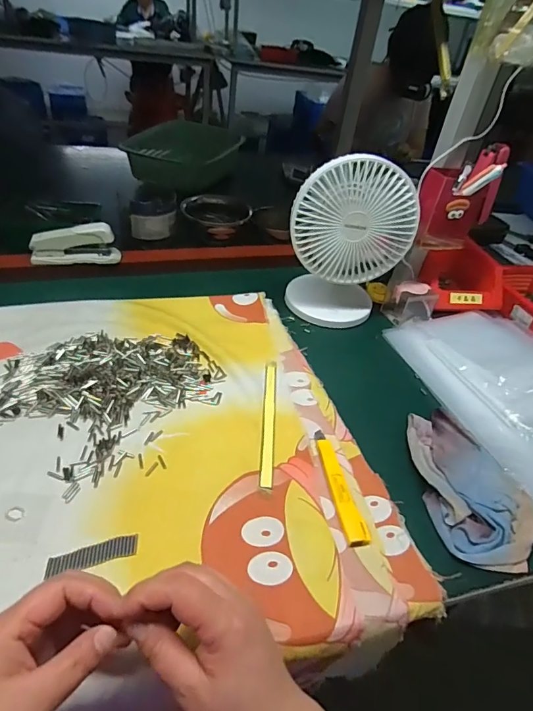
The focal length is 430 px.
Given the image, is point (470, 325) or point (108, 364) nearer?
point (108, 364)

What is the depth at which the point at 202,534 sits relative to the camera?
1.237 ft

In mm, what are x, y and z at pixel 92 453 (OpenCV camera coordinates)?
(-175, 98, 429)

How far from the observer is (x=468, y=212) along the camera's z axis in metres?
0.583

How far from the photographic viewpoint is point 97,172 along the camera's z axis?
3.538 ft

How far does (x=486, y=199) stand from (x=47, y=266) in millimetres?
636

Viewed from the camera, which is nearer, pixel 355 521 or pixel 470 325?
pixel 355 521

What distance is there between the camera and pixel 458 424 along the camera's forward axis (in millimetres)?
492

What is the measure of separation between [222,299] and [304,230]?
16.1 centimetres

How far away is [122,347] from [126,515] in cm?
22.7

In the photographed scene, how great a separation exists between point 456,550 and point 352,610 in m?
0.114

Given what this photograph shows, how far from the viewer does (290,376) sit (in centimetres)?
54.4

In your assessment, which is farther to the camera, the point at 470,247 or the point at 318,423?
the point at 470,247

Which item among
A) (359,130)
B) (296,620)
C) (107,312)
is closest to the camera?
(296,620)

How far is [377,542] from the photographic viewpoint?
38.5 centimetres

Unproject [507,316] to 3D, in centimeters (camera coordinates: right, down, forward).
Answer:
(38.6, -6.2, 68.6)

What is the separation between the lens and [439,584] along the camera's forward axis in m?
0.364

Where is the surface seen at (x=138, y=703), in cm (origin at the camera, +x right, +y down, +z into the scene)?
(-11.7, 31.7, 39.0)

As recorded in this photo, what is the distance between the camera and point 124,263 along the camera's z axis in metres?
0.672

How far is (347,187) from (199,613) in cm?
48.6

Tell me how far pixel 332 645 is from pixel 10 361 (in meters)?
0.456

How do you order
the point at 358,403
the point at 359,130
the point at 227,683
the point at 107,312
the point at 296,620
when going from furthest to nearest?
the point at 359,130
the point at 358,403
the point at 107,312
the point at 296,620
the point at 227,683

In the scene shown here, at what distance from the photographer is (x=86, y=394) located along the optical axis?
1.567ft
